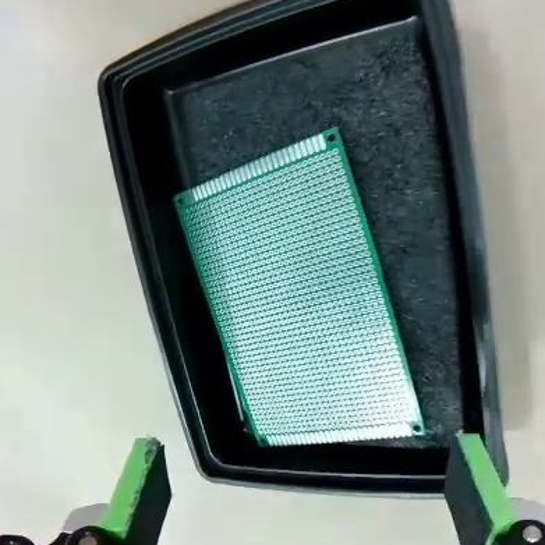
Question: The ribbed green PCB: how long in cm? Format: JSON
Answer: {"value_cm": 12.0}

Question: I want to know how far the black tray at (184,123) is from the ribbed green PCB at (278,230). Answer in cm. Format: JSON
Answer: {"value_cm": 6.3}

